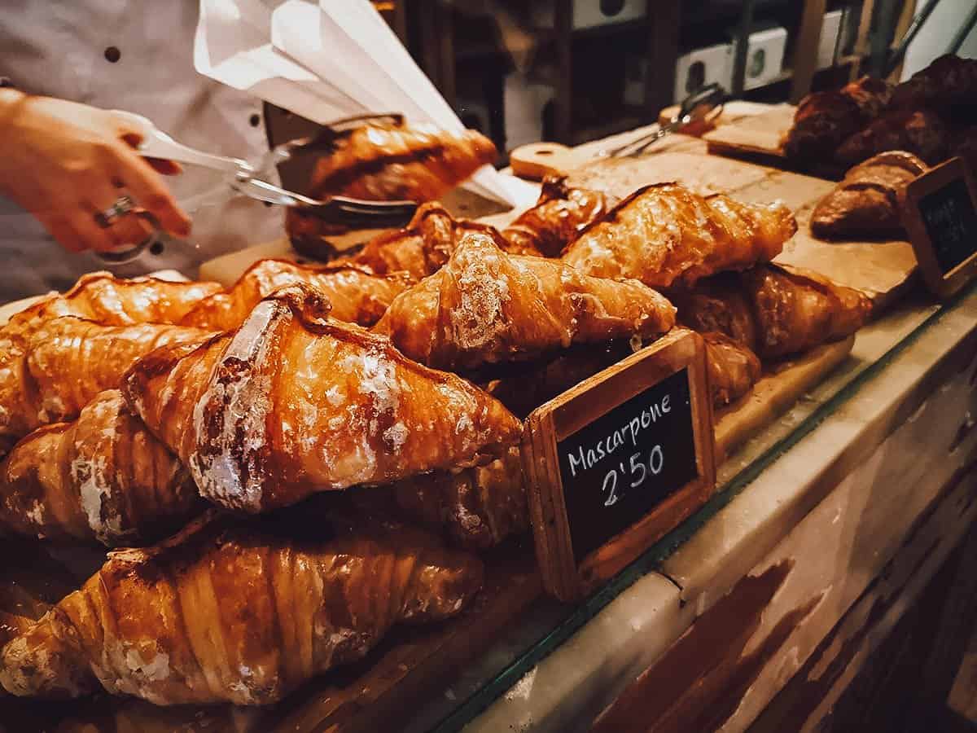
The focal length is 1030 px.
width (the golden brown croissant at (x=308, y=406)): 8 centimeters
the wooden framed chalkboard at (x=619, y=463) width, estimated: 8 centimeters
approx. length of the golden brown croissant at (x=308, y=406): 14 centimeters
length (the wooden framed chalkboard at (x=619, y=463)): 12 centimeters
